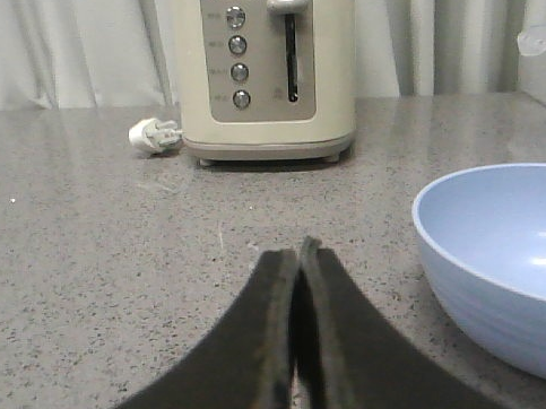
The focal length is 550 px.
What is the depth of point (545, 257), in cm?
29.1
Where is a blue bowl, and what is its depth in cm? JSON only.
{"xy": [539, 251], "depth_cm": 29.2}
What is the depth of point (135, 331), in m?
0.266
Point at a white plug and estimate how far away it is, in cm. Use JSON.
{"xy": [153, 135], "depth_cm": 49.0}
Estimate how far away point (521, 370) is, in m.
0.232
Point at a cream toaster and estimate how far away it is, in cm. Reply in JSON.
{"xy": [261, 1], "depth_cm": 40.4}
